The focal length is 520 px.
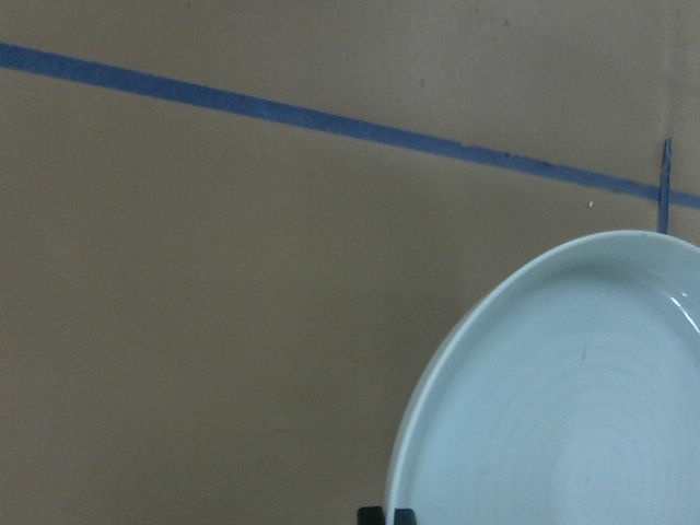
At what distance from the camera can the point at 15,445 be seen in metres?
0.207

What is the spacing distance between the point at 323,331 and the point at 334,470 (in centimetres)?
7.0

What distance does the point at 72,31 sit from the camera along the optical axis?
0.216 meters

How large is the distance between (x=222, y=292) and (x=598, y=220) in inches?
9.27

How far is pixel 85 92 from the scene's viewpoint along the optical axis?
218 millimetres

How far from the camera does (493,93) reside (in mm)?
295

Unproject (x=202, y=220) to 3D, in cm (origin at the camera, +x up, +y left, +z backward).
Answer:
(2.4, 6.7, -23.5)

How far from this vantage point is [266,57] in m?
0.246

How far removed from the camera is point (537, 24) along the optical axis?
12.13 inches

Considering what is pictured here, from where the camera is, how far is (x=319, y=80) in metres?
0.256

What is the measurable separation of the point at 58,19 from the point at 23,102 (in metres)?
0.038

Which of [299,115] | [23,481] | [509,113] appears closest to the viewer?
[23,481]

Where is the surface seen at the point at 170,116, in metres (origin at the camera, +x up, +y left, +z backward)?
(0.069, 0.080, -0.230)

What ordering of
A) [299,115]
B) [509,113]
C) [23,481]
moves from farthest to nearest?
[509,113], [299,115], [23,481]

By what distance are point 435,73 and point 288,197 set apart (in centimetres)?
11.0

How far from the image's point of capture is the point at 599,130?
32.5 cm

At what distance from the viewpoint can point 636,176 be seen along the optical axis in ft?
1.104

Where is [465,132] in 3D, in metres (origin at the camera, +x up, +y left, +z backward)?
(0.078, -0.065, -0.288)

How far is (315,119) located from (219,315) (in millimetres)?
106

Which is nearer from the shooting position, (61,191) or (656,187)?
(61,191)

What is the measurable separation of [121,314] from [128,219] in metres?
0.041

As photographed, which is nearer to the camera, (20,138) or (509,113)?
(20,138)
